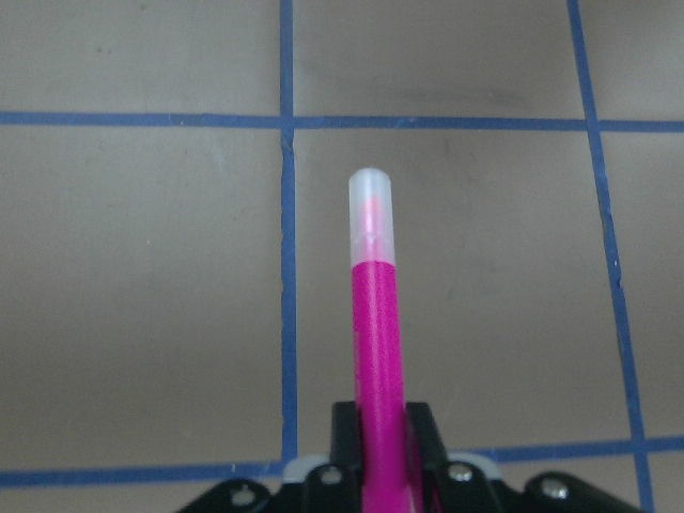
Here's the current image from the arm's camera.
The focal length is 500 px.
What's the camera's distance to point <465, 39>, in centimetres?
Approximately 40.1 centimetres.
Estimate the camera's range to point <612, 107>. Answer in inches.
Approximately 15.7 inches.
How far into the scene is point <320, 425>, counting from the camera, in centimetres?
Approximately 32.8 centimetres.
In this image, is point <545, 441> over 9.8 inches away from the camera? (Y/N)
Y.
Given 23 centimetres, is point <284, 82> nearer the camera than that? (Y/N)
N.
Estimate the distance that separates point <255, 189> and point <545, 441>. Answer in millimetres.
Approximately 267 millimetres.
